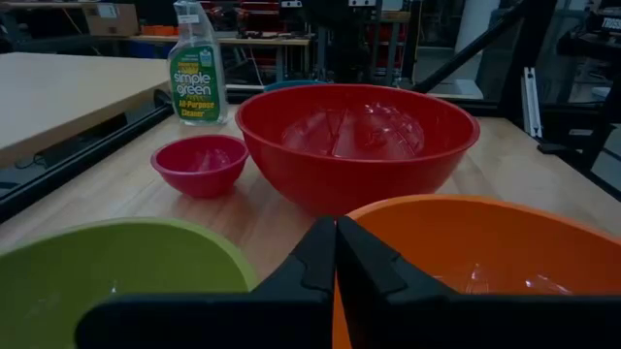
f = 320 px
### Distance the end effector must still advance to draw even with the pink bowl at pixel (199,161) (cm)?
31.7 centimeters

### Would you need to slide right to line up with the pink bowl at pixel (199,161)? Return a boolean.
false

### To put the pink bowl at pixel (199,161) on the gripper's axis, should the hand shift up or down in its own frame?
down

